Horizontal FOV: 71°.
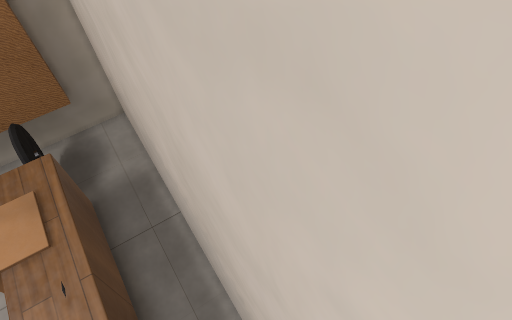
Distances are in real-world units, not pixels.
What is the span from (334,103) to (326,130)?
22 millimetres

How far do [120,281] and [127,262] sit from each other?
6.13 inches

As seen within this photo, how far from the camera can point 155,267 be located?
83.99 inches

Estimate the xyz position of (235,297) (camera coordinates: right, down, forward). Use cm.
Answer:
(-8.7, 58.7, 154.4)

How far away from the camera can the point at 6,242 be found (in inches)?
64.95

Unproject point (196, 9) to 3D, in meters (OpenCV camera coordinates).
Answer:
(-0.046, -0.116, 0.280)

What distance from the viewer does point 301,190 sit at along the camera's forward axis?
10.40 inches

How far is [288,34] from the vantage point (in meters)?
0.179

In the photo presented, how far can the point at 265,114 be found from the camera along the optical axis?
0.256 meters

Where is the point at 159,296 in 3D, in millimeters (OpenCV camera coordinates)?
(-542, 766, 2032)

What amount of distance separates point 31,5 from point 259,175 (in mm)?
2328

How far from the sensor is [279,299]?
57.4cm

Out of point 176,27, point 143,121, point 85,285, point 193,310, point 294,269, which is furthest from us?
point 193,310

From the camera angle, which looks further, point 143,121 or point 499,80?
point 143,121

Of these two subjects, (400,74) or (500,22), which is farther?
(400,74)

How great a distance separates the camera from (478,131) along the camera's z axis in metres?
0.110

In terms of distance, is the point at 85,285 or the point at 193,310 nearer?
the point at 85,285

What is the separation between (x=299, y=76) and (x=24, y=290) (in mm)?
1780

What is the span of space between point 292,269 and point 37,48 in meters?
2.441

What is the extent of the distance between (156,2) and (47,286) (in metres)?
1.566

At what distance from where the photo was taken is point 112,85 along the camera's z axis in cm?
252.1

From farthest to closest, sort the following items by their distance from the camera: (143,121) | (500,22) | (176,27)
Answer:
(143,121) > (176,27) > (500,22)

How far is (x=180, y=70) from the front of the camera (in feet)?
1.405
